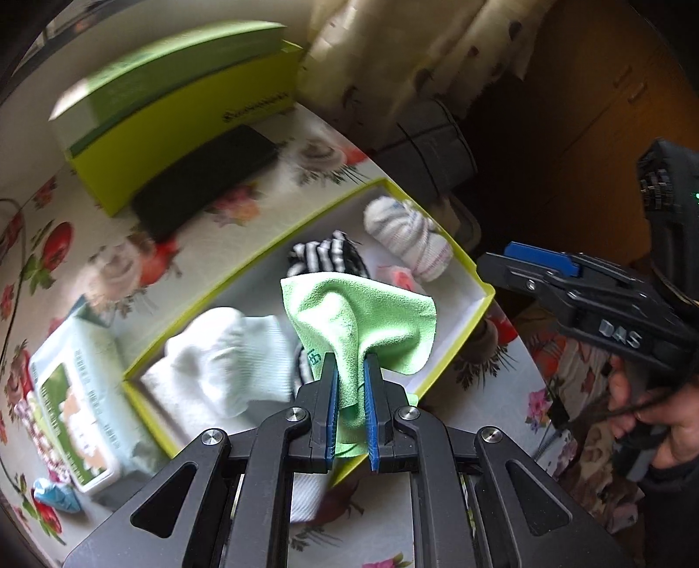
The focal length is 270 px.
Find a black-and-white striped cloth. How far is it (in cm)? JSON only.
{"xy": [333, 255], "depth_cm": 18.6}
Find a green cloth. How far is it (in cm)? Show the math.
Pixel: (350, 316)
Endpoints: (312, 370), (435, 327)
Size in pixels = sqrt((435 - 312)^2 + (370 - 327)^2) = 130 px
Physical size: about 6.5 cm
Depth = focal length * physical size / size in pixels = 270 * 6.5 / 130 = 13.5 cm
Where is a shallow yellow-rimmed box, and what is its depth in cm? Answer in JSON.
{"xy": [462, 298], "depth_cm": 24.4}
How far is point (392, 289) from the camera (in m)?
0.13
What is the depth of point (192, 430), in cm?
14.5
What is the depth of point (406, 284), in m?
0.20
